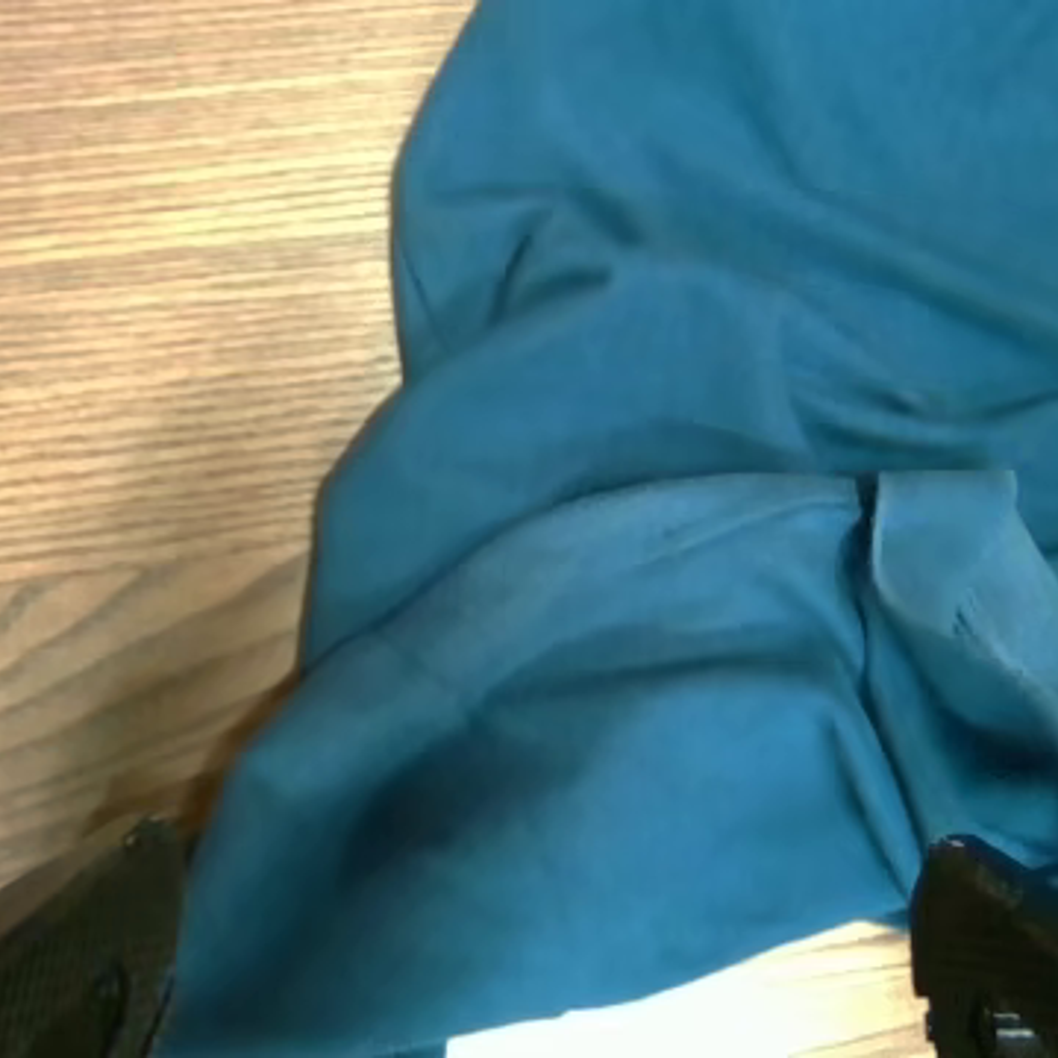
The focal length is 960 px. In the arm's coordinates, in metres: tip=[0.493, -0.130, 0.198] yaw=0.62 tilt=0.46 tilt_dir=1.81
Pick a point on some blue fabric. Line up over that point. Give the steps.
Blue fabric: pixel (909, 509)
Spot straight below the gripper: (440, 634)
Offset right in the image ~ 0.132 m
Offset up in the image ~ 0.036 m
Image right, in the arm's axes = (cos(yaw), sin(yaw)) = (cos(0.62), sin(0.62)) = (0.814, 0.581)
Image up, in the arm's axes = (-sin(yaw), cos(yaw)) = (-0.581, 0.814)
Move = offset right * image right + offset up * image up = 0.132 * (0.814, 0.581) + 0.036 * (-0.581, 0.814) = (0.087, 0.106) m
Target = tip + move = (0.493, -0.130) + (0.087, 0.106) = (0.580, -0.024) m
Distance to move = sqrt(0.087**2 + 0.106**2) = 0.137 m
Lined up before the move (within 0.02 m)? 0.137 >= 0.02, so no
